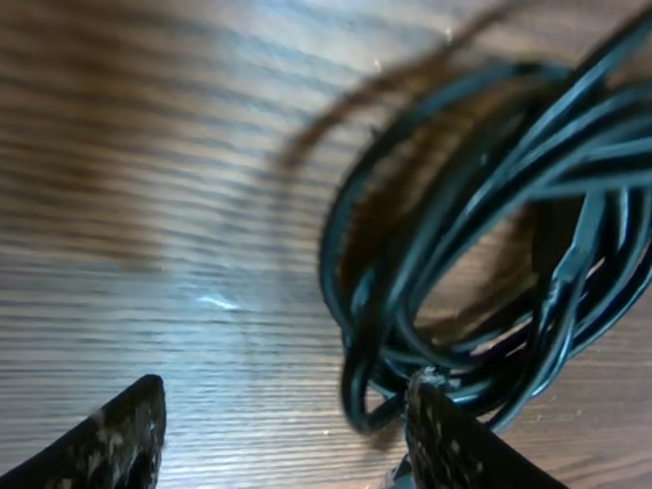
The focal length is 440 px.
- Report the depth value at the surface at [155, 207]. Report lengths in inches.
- 4.1 inches
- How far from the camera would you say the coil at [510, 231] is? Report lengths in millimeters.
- 142 millimeters
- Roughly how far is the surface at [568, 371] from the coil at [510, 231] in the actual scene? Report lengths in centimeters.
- 8.1 centimeters
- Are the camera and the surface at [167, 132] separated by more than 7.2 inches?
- no
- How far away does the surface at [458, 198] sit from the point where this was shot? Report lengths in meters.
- 0.118 meters
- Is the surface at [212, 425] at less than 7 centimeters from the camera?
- no
